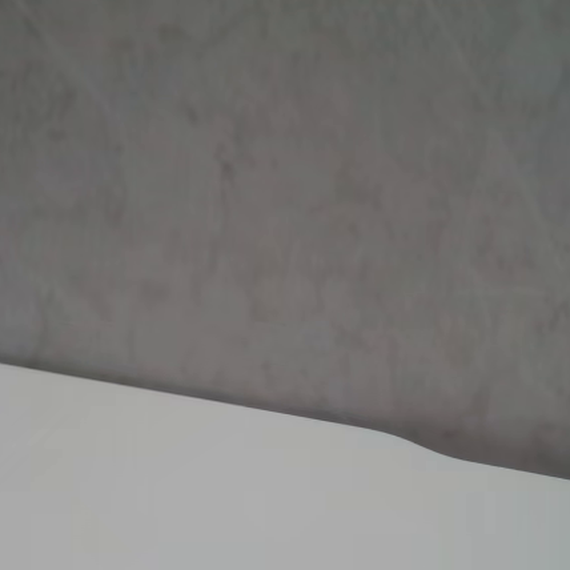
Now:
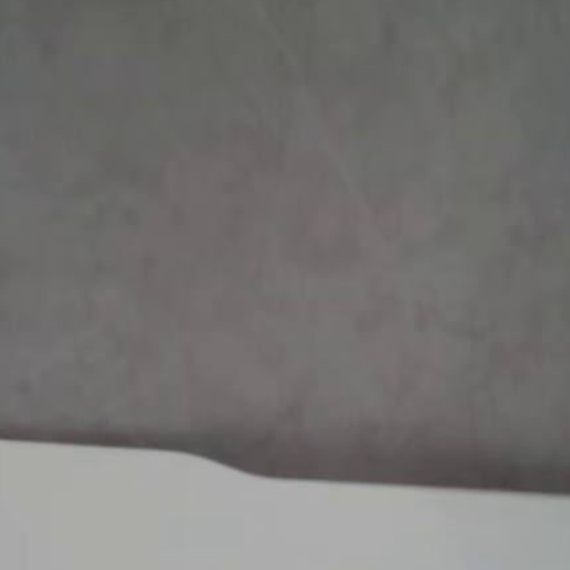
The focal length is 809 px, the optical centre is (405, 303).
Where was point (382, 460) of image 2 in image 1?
[554, 460]
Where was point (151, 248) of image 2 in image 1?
[368, 255]
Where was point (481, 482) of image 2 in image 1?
out of view
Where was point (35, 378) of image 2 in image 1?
[274, 360]
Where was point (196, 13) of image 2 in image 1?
[413, 69]
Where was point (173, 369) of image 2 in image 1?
[379, 360]
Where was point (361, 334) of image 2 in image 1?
[537, 339]
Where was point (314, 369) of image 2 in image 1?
[495, 368]
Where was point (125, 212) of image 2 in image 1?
[351, 225]
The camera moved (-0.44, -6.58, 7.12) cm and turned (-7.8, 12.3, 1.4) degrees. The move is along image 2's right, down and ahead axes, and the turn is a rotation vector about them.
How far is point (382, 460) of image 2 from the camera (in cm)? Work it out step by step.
Match in image 1: (554, 460)
Lens distortion: small
With the camera's turn undone = (554, 460) rotated by (7.8, -12.3, -1.4) degrees = (380, 345)
Disparity in y = 345 - 460 = -115 px
Pixels from centre = 345 - 303 = 42 px
Depth = (focal length · move down - pixels from centre · move ahead) / disparity = (809 · (-6.58) - 42 · 7.12) / (-115) = (-5323.22 - 299.04) / (-115) = -5622.26 / (-115) = 48.9 cm
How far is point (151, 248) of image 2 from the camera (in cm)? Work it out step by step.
Match in image 1: (368, 255)
Lens distortion: small
With the camera's turn undone = (368, 255) rotated by (7.8, -12.3, -1.4) degrees = (184, 142)
Disparity in y = 142 - 248 = -106 px
Pixels from centre = 142 - 303 = -161 px
Depth = (focal length · move down - pixels from centre · move ahead) / disparity = (809 · (-6.58) - (-161) · 7.12) / (-106) = (-5323.22 - (-1146.32)) / (-106) = -4176.9 / (-106) = 39.4 cm
